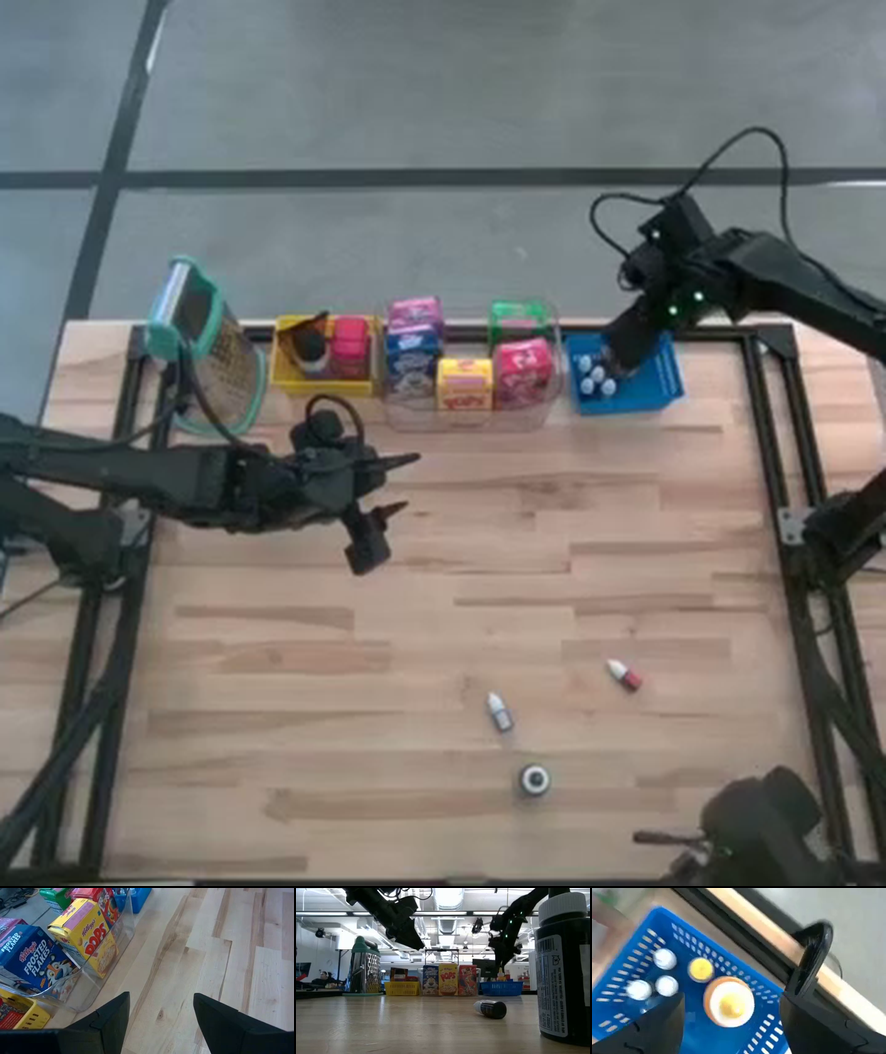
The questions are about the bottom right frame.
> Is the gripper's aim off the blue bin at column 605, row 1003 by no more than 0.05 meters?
no
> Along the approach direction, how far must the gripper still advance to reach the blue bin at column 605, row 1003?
Approx. 7.7 centimeters.
